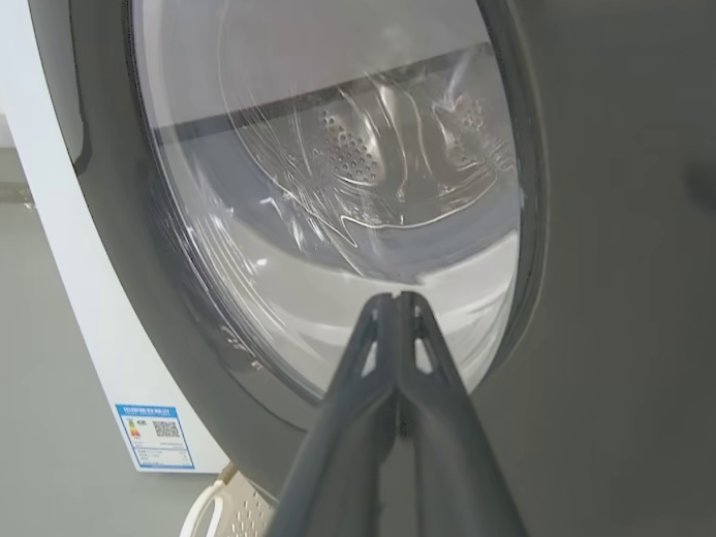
I need to know if point (74, 534) is closer than 100 centimeters to the camera.

Yes

Roughly how far is point (107, 293) from point (20, 408) in the actual scene?

Around 38.7 centimeters

What's the depth to point (127, 488)?

Around 63.4 centimeters

